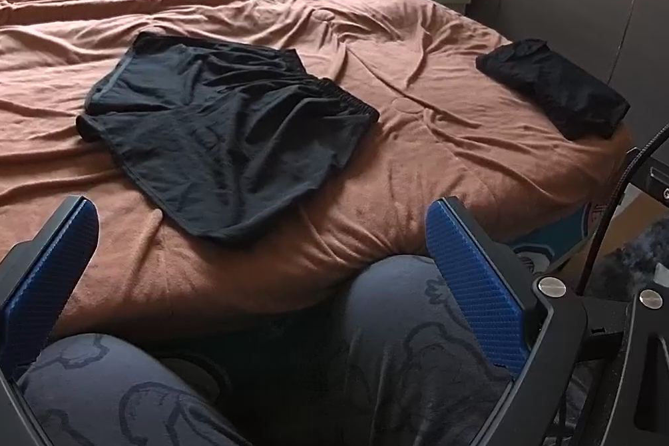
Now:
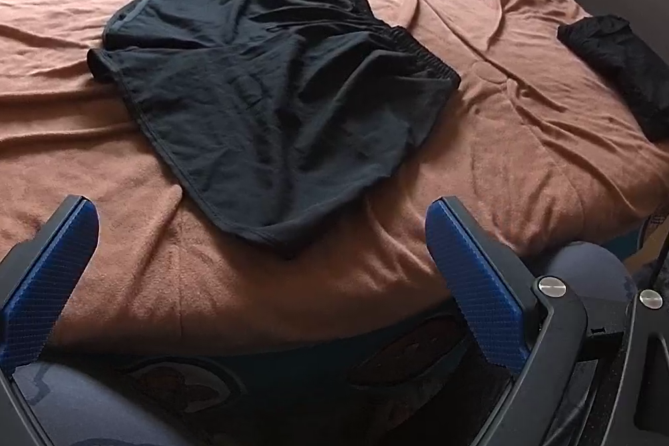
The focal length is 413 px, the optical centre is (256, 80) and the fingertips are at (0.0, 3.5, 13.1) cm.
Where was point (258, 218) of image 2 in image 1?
[220, 224]
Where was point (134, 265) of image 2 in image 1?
[132, 265]
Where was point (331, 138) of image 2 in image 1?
[272, 167]
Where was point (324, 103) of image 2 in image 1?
[265, 142]
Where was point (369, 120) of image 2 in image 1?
[301, 151]
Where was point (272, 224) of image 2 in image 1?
[230, 226]
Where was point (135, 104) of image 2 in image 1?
[119, 154]
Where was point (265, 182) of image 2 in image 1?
[223, 201]
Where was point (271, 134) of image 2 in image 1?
[225, 168]
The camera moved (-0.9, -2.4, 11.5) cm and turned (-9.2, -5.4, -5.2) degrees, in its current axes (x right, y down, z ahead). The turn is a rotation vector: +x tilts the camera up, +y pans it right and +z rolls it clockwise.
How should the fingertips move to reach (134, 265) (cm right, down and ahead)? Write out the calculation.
Match in image 1: (132, 265)
Lens distortion: large, but it mostly cancels out here
Without the rotation = (132, 265) rotated by (9.2, 5.4, 5.2) degrees = (167, 178)
Parallax in y = 178 - 265 = -87 px
Pixels from centre = 178 - 80 = 98 px
Depth = (focal length * move down - pixels from centre * move ahead) / parallax = (413 * (-2.4) - 98 * 11.5) / (-87) = (-991.2 - 1127) / (-87) = -2118.2 / (-87) = 24.3 cm
Right of the camera ≈ -8.0 cm
Down from the camera ≈ 12.2 cm
Offset = (right, down, depth) - fingertips = (-8.0, 12.2, 24.3) - (0.0, 3.5, 13.1) = (-8.0, 8.7, 11.2) cm
Would the fingertips close on that exact spot? no
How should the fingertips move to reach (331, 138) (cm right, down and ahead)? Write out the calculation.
Match in image 1: (272, 167)
Lens distortion: small
Without the rotation = (272, 167) rotated by (9.2, 5.4, 5.2) degrees = (306, 103)
Parallax in y = 103 - 138 = -35 px
Pixels from centre = 103 - 80 = 23 px
Depth = (focal length * move down - pixels from centre * move ahead) / parallax = (413 * (-2.4) - 23 * 11.5) / (-35) = (-991.2 - 264.5) / (-35) = -1255.7 / (-35) = 35.9 cm
Right of the camera ≈ 6.7 cm
Down from the camera ≈ 5.1 cm
Offset = (right, down, depth) - fingertips = (6.7, 5.1, 35.9) - (0.0, 3.5, 13.1) = (6.7, 1.6, 22.8) cm
Would the fingertips close on that exact spot? no
